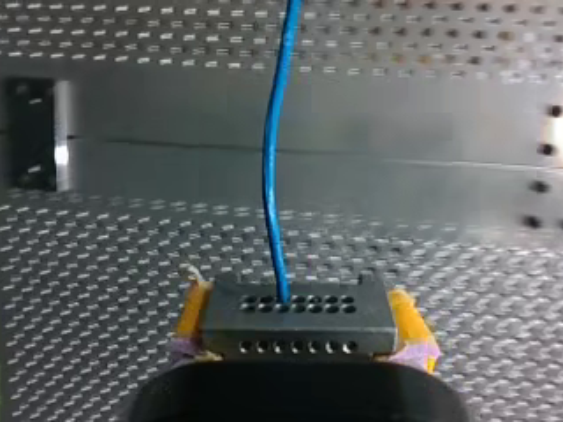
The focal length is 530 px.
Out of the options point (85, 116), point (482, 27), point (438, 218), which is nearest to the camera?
point (482, 27)

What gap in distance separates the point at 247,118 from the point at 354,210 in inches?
4.76

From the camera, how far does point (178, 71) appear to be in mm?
456

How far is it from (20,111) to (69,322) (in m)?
0.205

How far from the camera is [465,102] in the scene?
16.66 inches

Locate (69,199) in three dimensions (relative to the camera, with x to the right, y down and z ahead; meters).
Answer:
(-0.196, -0.010, 0.498)

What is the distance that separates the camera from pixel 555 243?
43.5 cm

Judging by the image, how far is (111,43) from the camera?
0.460 meters

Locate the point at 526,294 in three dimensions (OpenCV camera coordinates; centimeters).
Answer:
(21.0, 7.1, 44.8)

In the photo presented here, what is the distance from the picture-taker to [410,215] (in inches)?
17.69

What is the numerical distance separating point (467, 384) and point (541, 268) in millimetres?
124

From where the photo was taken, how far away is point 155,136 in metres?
0.471

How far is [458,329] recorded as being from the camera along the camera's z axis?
46.4cm

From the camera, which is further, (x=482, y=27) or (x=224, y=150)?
(x=224, y=150)

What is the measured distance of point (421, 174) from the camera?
0.441 meters

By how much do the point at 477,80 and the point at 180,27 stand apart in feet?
0.804

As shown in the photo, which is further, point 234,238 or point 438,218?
point 234,238

